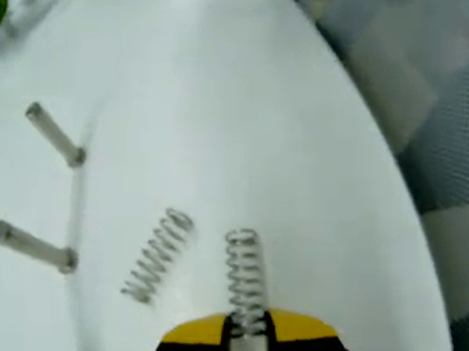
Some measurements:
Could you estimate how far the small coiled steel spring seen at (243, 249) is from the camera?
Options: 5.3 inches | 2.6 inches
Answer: 5.3 inches
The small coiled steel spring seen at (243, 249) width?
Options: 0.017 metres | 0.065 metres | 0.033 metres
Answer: 0.017 metres
